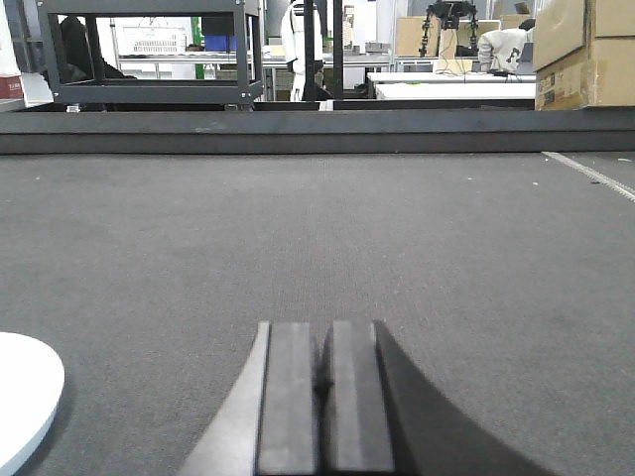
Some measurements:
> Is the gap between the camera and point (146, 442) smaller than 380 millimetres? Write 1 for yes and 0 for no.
1
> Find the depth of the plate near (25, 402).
The estimated depth of the plate near (25, 402) from the camera is 302 millimetres.
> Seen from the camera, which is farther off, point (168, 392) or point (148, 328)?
When point (168, 392) and point (148, 328) are compared by camera distance, the farther is point (148, 328).
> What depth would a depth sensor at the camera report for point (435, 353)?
The distance from the camera to point (435, 353) is 366 millimetres.
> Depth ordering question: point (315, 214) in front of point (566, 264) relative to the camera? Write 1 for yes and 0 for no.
0
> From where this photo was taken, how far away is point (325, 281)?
The camera is separated from point (325, 281) by 491 millimetres.
